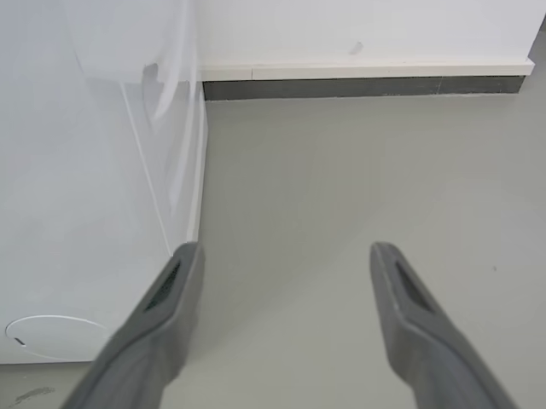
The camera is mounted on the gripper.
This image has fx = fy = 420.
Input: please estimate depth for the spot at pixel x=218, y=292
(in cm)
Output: Estimated at 58.3 cm.
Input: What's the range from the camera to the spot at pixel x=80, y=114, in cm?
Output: 24.3 cm, roughly.
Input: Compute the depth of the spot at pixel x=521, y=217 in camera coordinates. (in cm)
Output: It's about 67.1 cm away.
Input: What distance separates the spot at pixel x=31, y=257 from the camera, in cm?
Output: 33.2 cm, roughly.
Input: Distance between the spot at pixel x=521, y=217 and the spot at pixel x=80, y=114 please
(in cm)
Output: They're about 67.2 cm apart.
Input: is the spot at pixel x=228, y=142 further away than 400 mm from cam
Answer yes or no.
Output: yes
